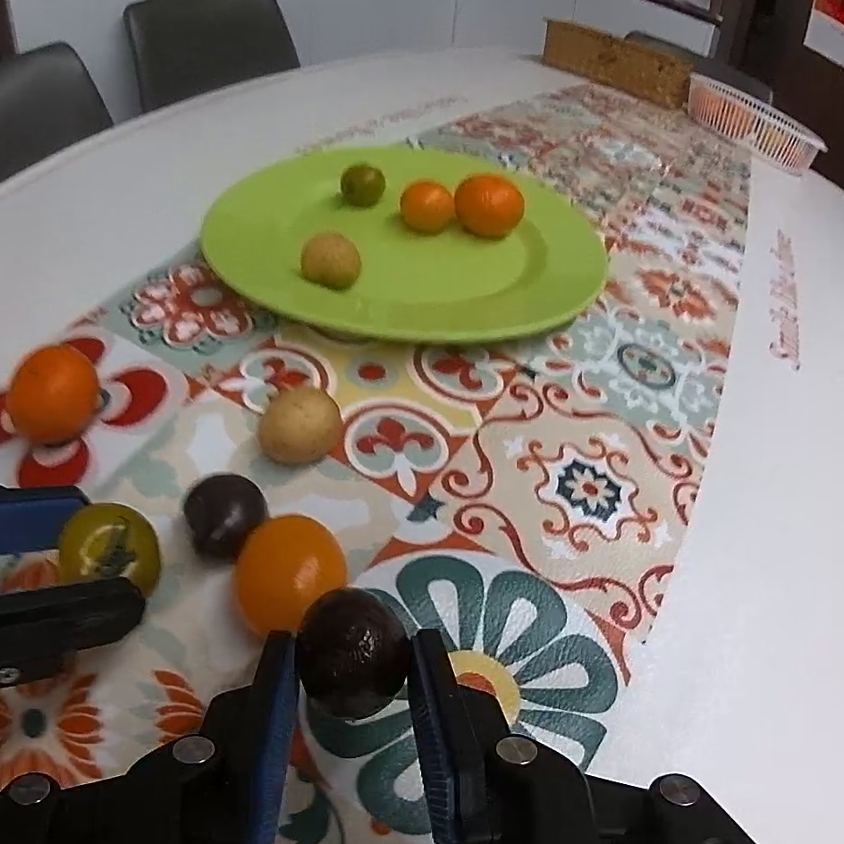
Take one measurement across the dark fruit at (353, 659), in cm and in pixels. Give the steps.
True size: about 3.0 cm
Endpoints: (353, 587), (353, 719)
Size in pixels = 719 - 587 = 132 px
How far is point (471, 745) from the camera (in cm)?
8.1
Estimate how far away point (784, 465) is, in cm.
20.6
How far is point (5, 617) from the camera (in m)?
0.091
